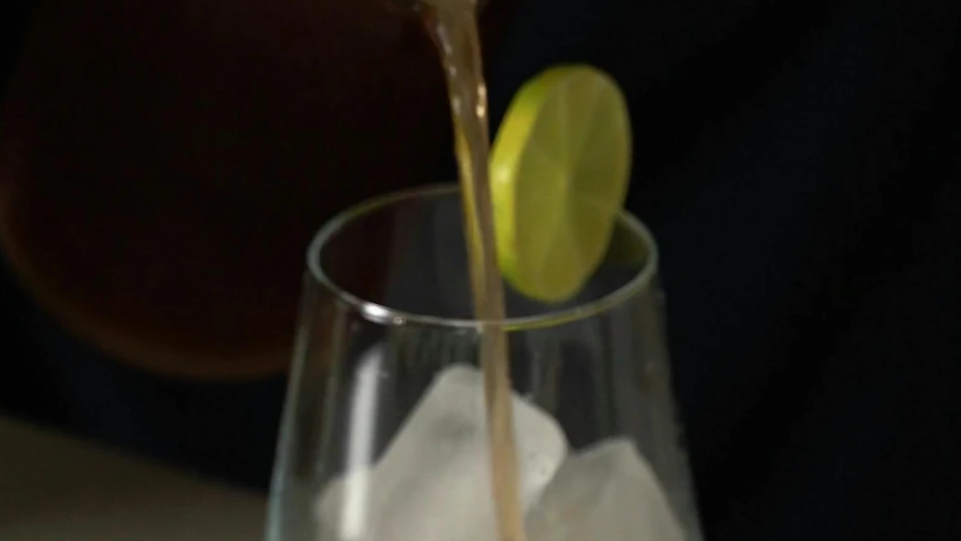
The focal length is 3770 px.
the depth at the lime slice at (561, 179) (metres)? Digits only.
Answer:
0.835
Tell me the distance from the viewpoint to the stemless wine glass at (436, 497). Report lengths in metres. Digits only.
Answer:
0.839
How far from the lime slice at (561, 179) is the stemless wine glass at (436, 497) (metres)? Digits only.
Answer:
0.075
